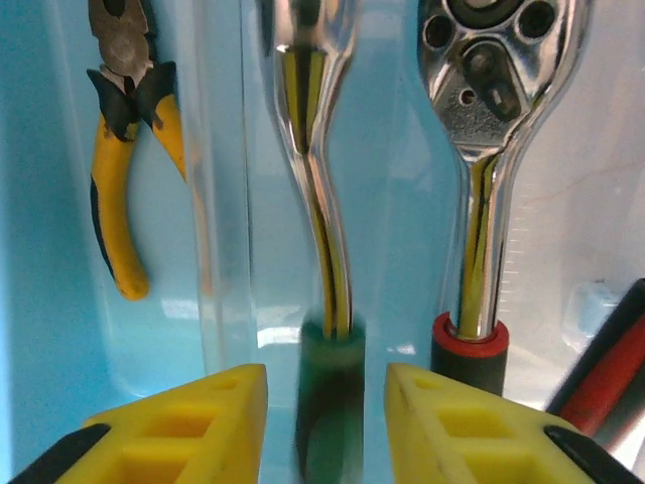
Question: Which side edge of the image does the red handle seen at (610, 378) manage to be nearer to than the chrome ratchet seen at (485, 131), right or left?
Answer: right

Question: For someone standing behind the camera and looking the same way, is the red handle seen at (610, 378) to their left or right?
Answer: right

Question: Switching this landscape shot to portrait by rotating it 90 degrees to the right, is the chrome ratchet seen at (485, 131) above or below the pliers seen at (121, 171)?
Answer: below

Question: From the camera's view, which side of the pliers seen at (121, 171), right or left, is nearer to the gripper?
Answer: right

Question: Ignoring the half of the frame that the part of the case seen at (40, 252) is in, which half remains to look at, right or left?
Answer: right

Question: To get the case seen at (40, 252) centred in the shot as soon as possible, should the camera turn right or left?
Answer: left

